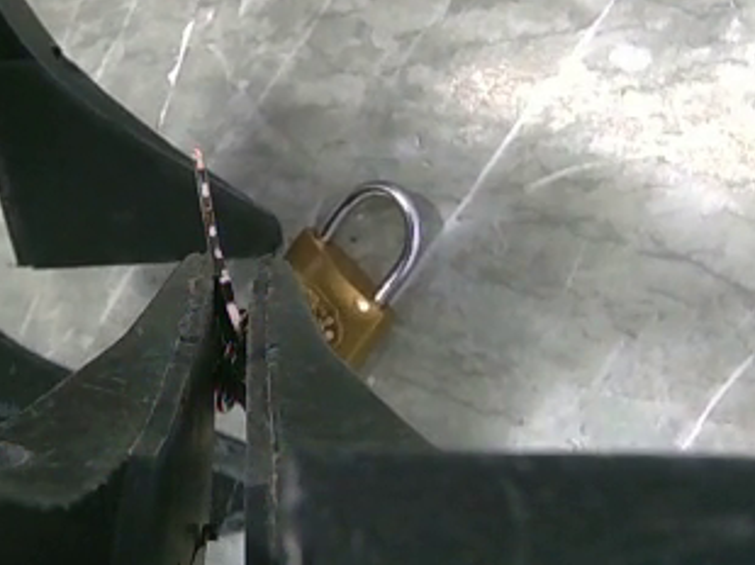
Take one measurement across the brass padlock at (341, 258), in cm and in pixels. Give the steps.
True size ≈ 3.2 cm
Endpoints: (297, 234), (397, 290)
Size in the image = √((397 - 297)² + (290 - 234)²) = 115 px
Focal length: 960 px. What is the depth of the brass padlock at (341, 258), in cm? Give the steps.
Depth = focal length × true size / size in the image = 960 × 3.2 / 115 = 26.7 cm
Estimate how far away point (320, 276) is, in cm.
26.0
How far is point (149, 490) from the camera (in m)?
0.065
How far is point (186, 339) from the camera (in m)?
0.107
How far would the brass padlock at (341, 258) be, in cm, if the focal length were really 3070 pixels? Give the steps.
Depth = focal length × true size / size in the image = 3070 × 3.2 / 115 = 85.4 cm
